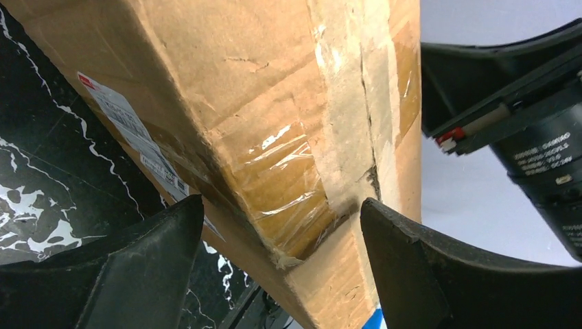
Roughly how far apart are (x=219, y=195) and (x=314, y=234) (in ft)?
0.162

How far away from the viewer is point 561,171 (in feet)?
0.586

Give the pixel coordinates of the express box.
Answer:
(274, 103)

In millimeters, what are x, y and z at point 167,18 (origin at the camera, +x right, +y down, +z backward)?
(-30, -38, -74)

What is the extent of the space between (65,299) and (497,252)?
81.7 cm

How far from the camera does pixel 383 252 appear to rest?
11.2cm

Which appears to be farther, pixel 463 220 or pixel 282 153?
pixel 463 220

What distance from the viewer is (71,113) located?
0.220 meters

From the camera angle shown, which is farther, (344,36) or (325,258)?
(325,258)

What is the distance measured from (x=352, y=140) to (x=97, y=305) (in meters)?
0.109

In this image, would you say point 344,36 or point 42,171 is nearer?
point 344,36

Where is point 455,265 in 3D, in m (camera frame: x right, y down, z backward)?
(0.038, 0.022, -0.066)

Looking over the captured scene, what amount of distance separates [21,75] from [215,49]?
192 mm

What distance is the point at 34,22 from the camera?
155 mm

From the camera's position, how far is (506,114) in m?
0.182

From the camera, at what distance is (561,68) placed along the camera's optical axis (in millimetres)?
157

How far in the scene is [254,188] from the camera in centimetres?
10.7

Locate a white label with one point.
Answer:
[126, 126]

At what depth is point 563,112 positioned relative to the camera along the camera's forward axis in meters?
0.169
